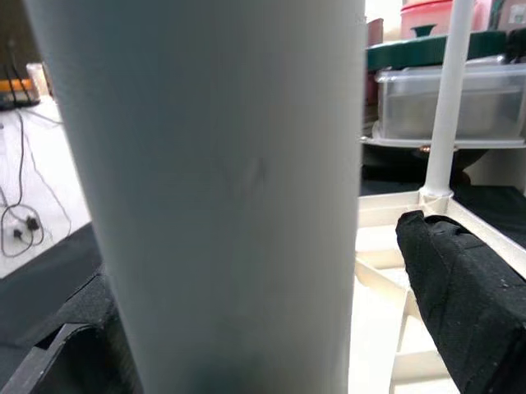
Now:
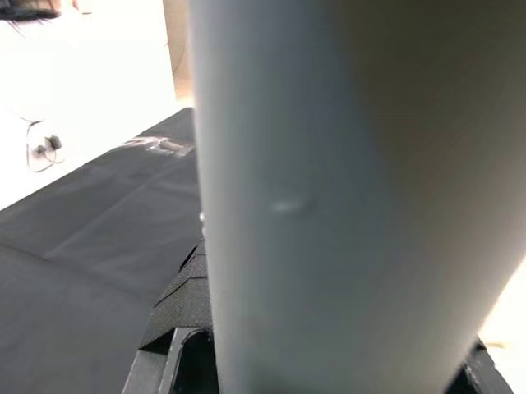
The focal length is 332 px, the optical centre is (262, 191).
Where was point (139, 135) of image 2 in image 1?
hidden
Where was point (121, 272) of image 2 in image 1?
hidden
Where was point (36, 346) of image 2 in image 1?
out of view
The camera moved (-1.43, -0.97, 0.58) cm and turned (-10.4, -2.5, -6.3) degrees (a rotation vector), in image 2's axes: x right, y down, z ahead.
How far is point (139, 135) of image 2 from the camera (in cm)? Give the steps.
In image 1: hidden, so can't triangulate
Depth ≈ 76.9 cm
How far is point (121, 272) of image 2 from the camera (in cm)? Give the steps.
In image 1: hidden, so can't triangulate
Depth ≈ 42.0 cm
